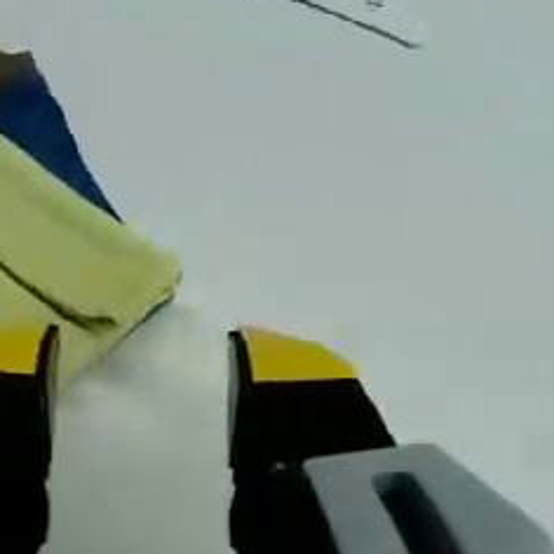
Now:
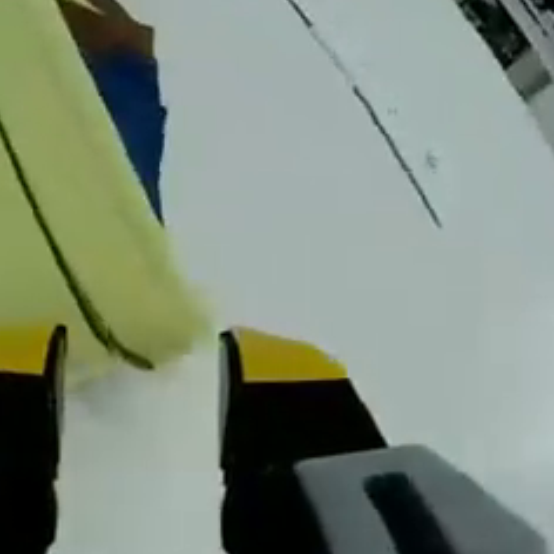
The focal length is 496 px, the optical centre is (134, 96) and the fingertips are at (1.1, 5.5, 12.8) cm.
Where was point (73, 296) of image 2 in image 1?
[47, 306]
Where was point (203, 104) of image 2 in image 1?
[104, 86]
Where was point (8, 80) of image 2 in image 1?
out of view
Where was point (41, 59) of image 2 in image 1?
out of view
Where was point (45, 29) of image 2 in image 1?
out of view
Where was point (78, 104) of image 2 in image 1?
out of view
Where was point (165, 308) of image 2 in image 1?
[132, 269]
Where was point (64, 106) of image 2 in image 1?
out of view
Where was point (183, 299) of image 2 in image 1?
[144, 254]
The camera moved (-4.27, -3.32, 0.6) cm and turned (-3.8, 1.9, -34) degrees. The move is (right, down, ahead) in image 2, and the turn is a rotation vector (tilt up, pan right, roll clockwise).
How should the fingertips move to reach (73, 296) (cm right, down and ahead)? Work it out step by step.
Match in image 1: (47, 306)
Lens distortion: too large to triangulate
Depth ≈ 13.5 cm
Right of the camera ≈ -1.8 cm
Down from the camera ≈ 5.8 cm
Offset = (right, down, depth) - fingertips = (-1.8, 5.8, 13.5) - (1.1, 5.5, 12.8) = (-2.9, 0.3, 0.7) cm
Between the fingers? maybe
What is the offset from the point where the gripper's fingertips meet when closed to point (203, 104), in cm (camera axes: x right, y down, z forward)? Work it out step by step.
Match in image 1: (104, 86)
Lens distortion: small
Without the rotation = (104, 86) rotated by (3.8, -1.9, 34) degrees = (109, 35)
Shift in x = 109 - 203 = -94 px
Pixels from centre = 109 - 134 = -25 px
Depth = (focal length × move right - pixels from centre × move ahead) / shift = (496 × (-4.27) - (-25) × 0.6) / (-94) = (-2117.92 - (-15)) / (-94) = -2102.92 / (-94) = 22.4 cm
Right of the camera = (x - centre x) × depth / focal length = (203 - 134) × 22.4 / 496 = 3.1 cm
Down from the camera = (y - centre y) × depth / focal length = (104 - 96) × 22.4 / 496 = 0.4 cm
Offset = (right, down, depth) - fingertips = (3.1, 0.4, 22.4) - (1.1, 5.5, 12.8) = (2.0, -5.1, 9.6) cm
Between the fingers? no
